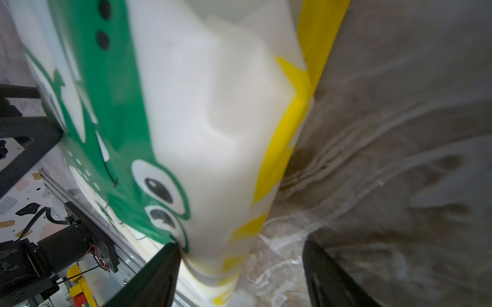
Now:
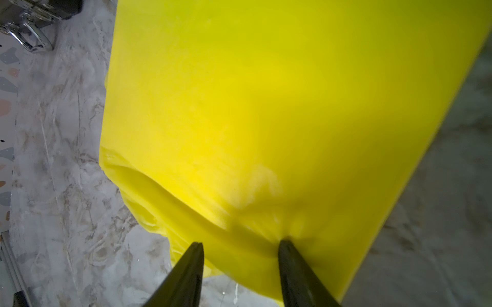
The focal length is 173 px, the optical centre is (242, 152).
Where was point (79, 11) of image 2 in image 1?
out of view
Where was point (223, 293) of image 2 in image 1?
out of view
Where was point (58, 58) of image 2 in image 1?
out of view
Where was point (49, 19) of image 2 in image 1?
out of view
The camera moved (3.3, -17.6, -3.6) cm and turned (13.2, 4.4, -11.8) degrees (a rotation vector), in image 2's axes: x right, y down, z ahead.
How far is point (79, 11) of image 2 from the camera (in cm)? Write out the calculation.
Same point in image 1: out of view, so can't triangulate
Depth ≈ 23.7 cm
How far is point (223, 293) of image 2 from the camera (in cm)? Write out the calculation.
Same point in image 1: out of view, so can't triangulate
Depth ≈ 11.9 cm
